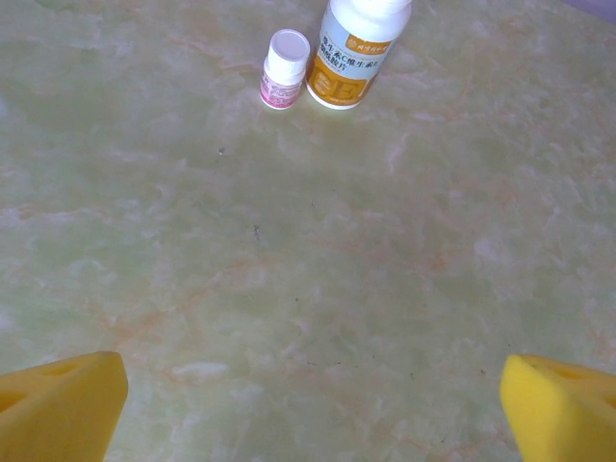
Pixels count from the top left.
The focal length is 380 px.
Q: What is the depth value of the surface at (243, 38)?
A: 29.3 cm
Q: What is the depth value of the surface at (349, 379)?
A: 23.6 cm
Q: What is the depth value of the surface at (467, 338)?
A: 26.3 cm
